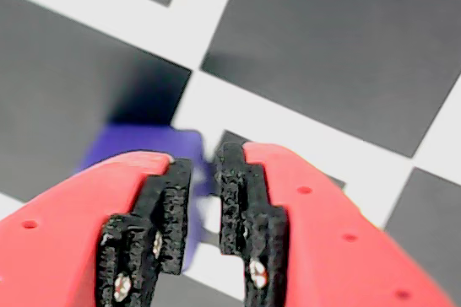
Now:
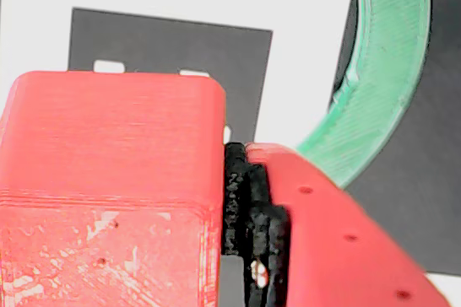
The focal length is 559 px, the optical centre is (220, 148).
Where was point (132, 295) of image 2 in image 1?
out of view
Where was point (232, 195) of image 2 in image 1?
moved
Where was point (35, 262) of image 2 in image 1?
out of view
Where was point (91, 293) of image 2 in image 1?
out of view
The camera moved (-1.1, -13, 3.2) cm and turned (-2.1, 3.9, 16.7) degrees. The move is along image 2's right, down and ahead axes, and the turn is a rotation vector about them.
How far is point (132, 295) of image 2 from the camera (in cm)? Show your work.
Same point in image 1: out of view, so can't triangulate
Estimated depth ≈ 11.0 cm
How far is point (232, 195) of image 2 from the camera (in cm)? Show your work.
Same point in image 1: it moved, so can't triangulate
Estimated depth ≈ 12.0 cm
